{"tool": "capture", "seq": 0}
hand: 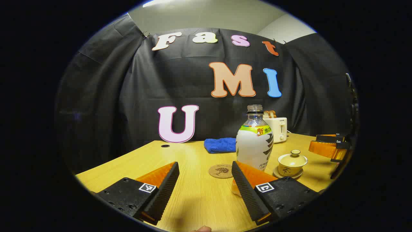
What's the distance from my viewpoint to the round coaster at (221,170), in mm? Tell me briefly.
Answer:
Roughly 272 mm from the viewpoint.
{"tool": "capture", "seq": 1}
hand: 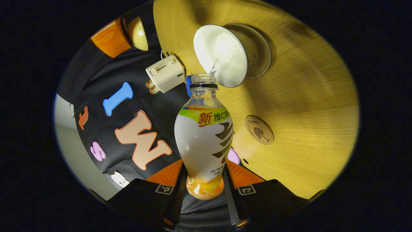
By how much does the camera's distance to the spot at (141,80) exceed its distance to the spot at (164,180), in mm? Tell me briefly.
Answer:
The spot at (141,80) sits 480 mm further back.
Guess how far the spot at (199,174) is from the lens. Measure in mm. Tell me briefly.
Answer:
Its depth is about 93 mm.
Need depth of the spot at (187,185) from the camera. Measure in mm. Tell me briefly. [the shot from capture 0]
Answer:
Depth: 198 mm.
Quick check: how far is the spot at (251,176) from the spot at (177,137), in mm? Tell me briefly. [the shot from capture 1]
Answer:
About 86 mm.
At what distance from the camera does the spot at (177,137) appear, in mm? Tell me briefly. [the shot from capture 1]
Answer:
It's roughly 86 mm from the lens.
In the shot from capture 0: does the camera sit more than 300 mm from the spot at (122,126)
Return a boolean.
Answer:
true
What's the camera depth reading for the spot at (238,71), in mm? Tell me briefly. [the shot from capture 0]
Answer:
Roughly 680 mm.
